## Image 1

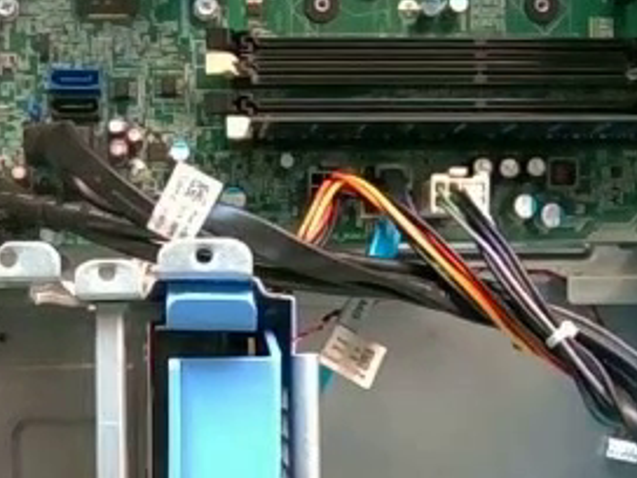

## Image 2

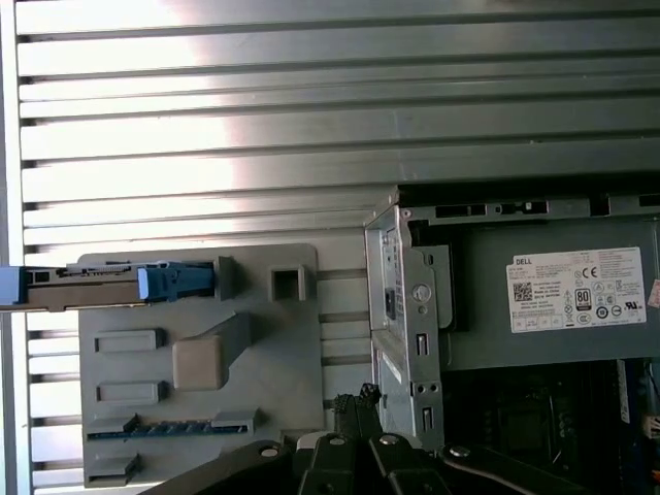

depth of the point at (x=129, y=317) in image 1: 7 in
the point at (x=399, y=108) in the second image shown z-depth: 15 in
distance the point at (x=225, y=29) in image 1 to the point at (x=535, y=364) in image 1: 6 in
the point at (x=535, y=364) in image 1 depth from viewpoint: 13 in
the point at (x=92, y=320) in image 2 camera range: 14 in
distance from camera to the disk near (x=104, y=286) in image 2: 9 in
